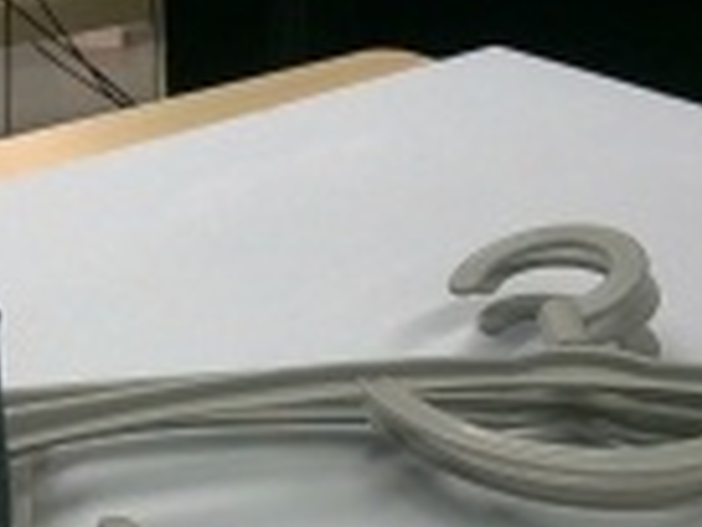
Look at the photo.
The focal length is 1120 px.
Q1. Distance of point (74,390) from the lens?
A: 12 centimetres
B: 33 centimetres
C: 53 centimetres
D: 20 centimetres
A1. B: 33 centimetres

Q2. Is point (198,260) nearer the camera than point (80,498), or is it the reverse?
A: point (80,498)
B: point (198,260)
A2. A: point (80,498)

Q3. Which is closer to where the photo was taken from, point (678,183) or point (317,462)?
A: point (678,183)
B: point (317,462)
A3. B: point (317,462)

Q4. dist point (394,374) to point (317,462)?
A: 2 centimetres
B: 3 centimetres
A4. B: 3 centimetres

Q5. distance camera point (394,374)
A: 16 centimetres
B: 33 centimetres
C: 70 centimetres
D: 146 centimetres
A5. B: 33 centimetres

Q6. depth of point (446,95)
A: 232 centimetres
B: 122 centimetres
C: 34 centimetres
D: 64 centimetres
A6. D: 64 centimetres

